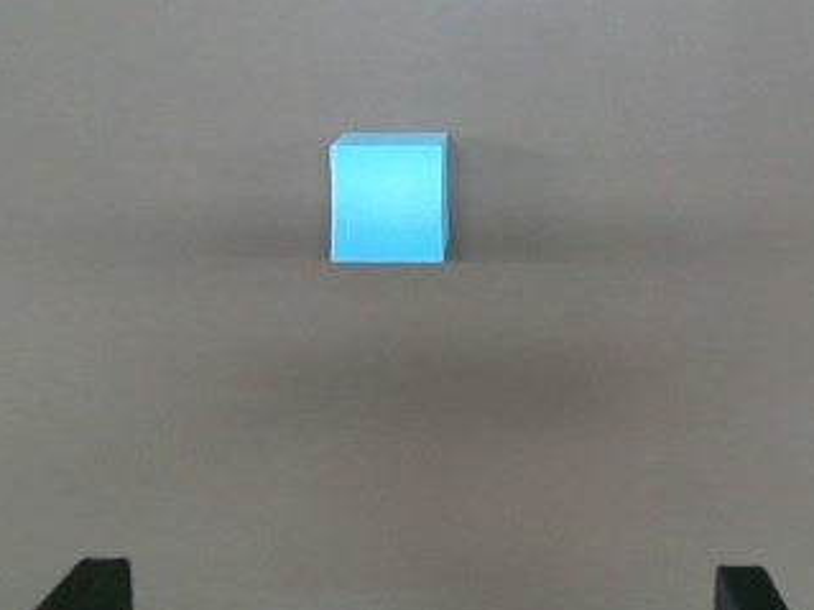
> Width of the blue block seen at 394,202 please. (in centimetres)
roughly 6.0 centimetres
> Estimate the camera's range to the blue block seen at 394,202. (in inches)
About 19.8 inches.
